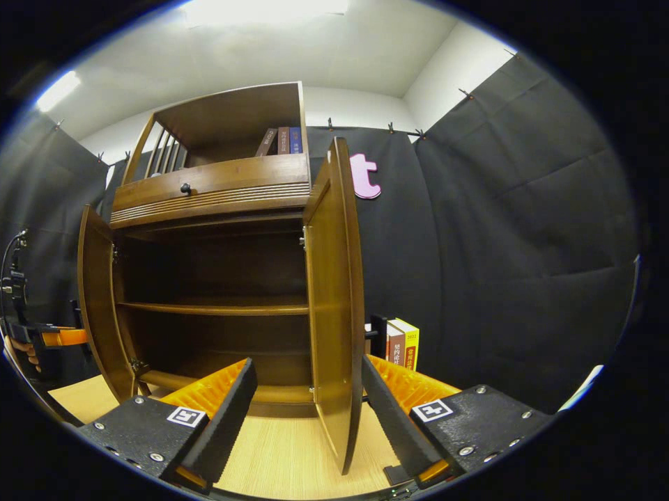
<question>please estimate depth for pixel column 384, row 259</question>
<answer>Maybe 107.5 centimeters.</answer>
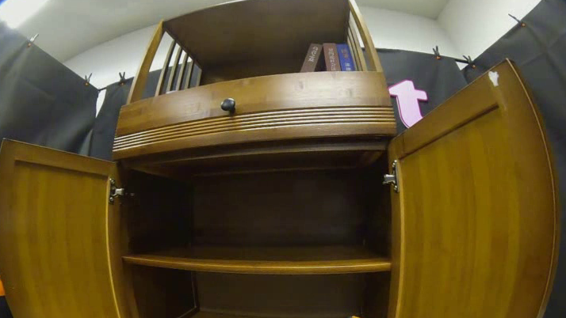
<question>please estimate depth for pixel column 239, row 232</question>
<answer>Maybe 79.4 centimeters.</answer>
